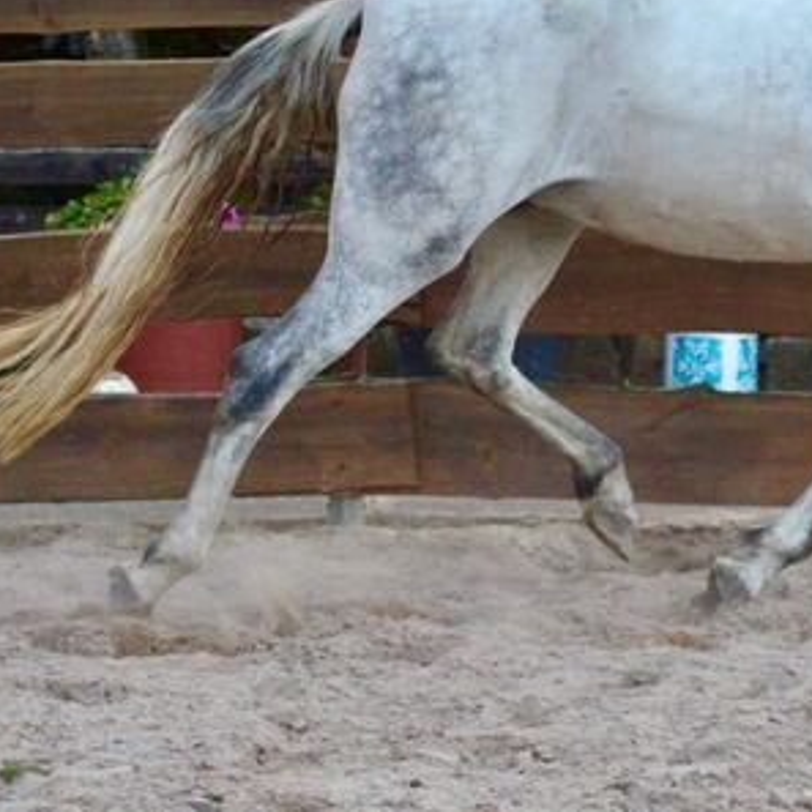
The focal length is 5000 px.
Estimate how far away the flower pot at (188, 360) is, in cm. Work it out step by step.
Edge pixels: (121, 357), (234, 356)
Physical size ≈ 32.5 cm
Size in pixels = √((234 - 121)² + (357 - 356)²) = 113 px
Distance from the camera = focal length · physical size / size in pixels = 5000 · 32.5 / 113 = 1438.1 cm
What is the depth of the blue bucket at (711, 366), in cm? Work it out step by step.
Edge pixels: (663, 361), (760, 363)
Physical size ≈ 29.9 cm
Size in pixels = √((760 - 663)² + (363 - 361)²) = 97 px
Distance from the camera = focal length · physical size / size in pixels = 5000 · 29.9 / 97 = 1541.2 cm
